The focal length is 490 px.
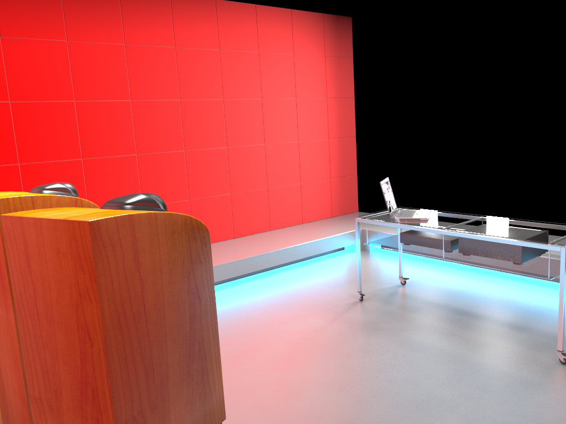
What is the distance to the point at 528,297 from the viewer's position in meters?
3.81

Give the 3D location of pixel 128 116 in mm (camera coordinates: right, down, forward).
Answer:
(-1429, -887, 4534)

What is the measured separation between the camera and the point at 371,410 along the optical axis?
7.97ft

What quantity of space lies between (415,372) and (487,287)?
1640mm

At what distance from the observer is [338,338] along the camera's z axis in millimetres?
3282

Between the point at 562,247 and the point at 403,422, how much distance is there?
1.29 meters

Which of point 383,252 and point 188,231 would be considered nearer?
point 188,231

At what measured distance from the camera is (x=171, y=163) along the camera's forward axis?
4.84 metres

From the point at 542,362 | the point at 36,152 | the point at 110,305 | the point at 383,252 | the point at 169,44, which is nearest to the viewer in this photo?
the point at 110,305

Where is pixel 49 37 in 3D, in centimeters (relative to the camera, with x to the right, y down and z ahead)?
(-194, -145, 406)

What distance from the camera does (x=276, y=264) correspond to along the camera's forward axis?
4.77m

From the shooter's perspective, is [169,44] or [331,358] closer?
[331,358]

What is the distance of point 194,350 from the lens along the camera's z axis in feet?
2.61

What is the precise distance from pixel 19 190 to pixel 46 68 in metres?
1.03

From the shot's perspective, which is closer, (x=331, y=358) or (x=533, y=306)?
(x=331, y=358)

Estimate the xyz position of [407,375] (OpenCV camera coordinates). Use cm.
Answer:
(69, 92, 274)

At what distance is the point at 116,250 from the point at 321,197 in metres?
5.55

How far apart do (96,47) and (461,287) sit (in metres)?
3.77

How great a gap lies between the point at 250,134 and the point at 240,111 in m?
0.27

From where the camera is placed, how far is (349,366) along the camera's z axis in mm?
2883

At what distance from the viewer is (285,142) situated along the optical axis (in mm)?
5712

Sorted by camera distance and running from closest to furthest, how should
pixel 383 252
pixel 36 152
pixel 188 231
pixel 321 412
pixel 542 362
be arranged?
pixel 188 231
pixel 321 412
pixel 542 362
pixel 36 152
pixel 383 252

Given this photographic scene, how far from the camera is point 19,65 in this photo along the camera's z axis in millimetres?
3942
